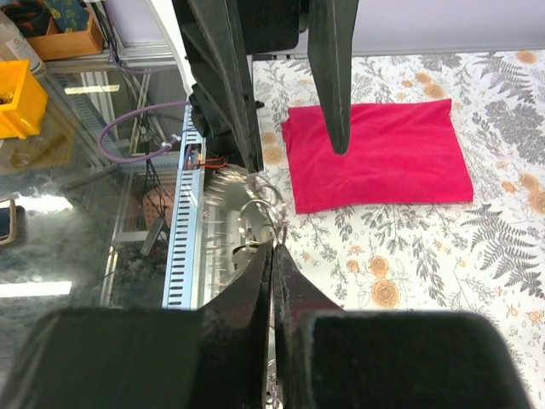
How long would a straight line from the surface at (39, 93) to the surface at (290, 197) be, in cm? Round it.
52 centimetres
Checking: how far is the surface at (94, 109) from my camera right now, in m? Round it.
0.65 metres
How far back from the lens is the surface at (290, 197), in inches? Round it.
22 inches
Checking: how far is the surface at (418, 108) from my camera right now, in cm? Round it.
61 centimetres
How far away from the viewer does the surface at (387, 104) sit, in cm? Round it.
62 centimetres
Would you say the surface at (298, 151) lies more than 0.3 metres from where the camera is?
yep
